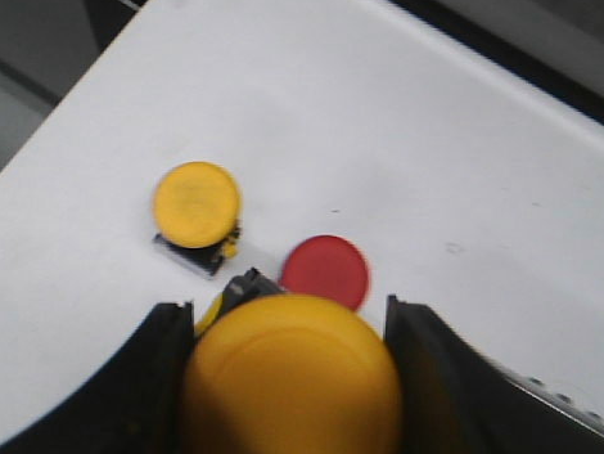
> I'd like the distance from the camera to the spot at pixel (265, 212).
approximately 34.6 centimeters
> Now find how far the spot at pixel (265, 212) is from the spot at pixel (415, 181).
approximately 8.8 centimeters
> Is the camera more than 40 centimeters away from the spot at pixel (208, 301)?
no
> In terms of distance to the camera, which is greater: the spot at pixel (470, 185) or the spot at pixel (440, 430)?
the spot at pixel (470, 185)
